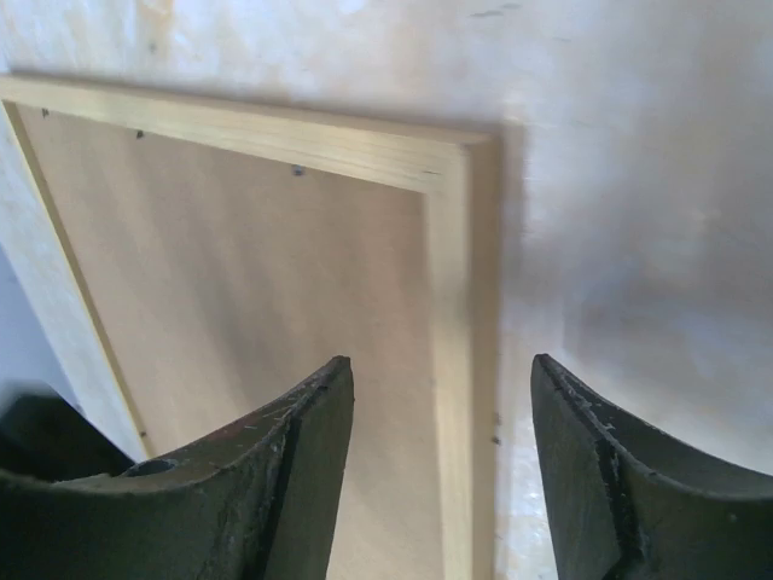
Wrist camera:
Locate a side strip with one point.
451,302
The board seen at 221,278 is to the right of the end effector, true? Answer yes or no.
No.
